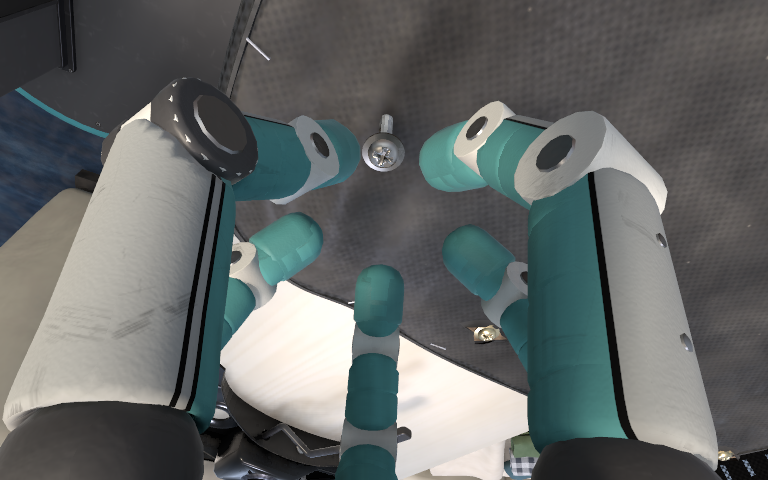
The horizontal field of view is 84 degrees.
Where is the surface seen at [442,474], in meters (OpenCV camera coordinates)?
(0.158, 0.634, 1.164)

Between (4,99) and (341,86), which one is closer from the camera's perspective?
(341,86)

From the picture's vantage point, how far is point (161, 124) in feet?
0.208

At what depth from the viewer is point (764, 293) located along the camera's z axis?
258 millimetres

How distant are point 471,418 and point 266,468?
237mm

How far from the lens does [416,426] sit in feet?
1.673

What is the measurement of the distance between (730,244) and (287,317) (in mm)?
326

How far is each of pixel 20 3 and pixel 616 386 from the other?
744 mm

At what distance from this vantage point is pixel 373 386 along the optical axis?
0.143m

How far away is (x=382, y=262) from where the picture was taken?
0.257 m

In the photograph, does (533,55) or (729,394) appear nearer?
(533,55)

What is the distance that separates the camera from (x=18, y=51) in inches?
21.83

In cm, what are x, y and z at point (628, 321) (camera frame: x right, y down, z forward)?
(2.7, 0.9, 4.8)

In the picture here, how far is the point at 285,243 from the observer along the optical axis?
136 millimetres

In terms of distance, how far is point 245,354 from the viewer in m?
0.432

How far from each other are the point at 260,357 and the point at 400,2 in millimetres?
364

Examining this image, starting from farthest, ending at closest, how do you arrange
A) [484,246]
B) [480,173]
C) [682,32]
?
[682,32] > [484,246] > [480,173]

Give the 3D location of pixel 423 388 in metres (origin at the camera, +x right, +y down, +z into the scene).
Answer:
(0.042, 0.158, 0.457)

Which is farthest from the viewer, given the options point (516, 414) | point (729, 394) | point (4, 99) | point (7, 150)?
point (7, 150)

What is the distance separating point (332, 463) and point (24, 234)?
0.862m

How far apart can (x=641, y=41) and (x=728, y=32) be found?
0.032m

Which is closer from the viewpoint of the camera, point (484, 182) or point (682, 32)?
point (484, 182)

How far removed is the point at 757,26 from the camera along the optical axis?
0.547 ft
